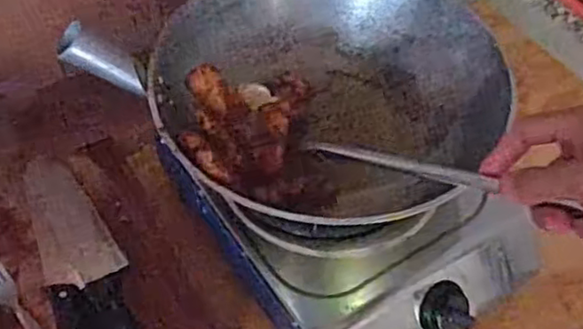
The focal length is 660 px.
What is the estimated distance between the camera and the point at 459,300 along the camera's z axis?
649 millimetres

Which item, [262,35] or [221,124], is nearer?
[221,124]

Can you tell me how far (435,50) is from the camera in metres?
0.73

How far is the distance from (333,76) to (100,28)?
1.263ft

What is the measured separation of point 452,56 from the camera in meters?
0.72

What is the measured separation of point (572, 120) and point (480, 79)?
266 mm

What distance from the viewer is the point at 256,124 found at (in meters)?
0.64

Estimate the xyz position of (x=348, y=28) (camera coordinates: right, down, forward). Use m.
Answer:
(0.066, -0.158, 0.766)

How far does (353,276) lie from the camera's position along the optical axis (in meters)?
0.73

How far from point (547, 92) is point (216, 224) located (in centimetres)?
51.8

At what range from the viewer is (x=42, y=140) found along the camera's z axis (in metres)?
1.00

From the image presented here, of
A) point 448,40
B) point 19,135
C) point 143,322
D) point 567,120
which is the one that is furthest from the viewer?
point 19,135

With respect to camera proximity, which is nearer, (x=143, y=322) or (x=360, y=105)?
(x=143, y=322)

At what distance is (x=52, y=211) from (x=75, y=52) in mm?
218

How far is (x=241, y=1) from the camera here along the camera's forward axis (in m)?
0.74

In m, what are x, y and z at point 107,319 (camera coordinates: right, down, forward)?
(-0.177, 0.149, 0.636)

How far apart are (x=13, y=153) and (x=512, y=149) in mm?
788

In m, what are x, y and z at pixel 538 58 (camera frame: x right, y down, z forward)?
(0.346, -0.149, 0.939)

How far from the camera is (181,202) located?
0.76 meters

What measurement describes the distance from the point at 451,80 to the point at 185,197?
0.32 meters

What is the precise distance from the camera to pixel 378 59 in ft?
2.50

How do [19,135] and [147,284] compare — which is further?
[19,135]

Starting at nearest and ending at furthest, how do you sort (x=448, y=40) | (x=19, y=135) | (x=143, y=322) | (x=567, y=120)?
(x=567, y=120), (x=143, y=322), (x=448, y=40), (x=19, y=135)
